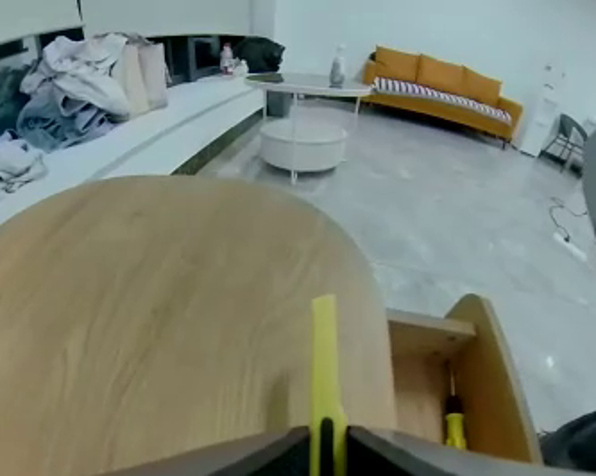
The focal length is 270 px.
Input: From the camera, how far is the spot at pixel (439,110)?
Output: 2.624 m
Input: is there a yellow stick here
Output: yes
